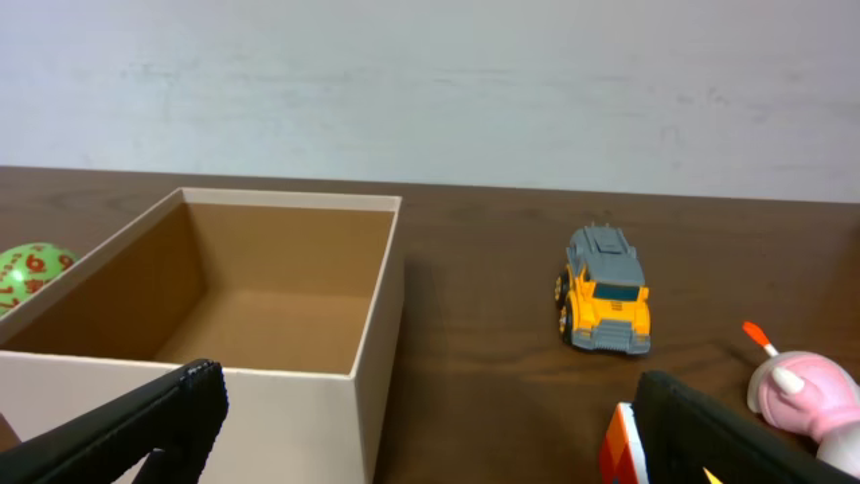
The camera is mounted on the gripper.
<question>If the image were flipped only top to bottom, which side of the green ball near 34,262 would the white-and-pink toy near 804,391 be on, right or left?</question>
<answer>right</answer>
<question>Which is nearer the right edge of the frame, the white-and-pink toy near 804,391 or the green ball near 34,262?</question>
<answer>the white-and-pink toy</answer>
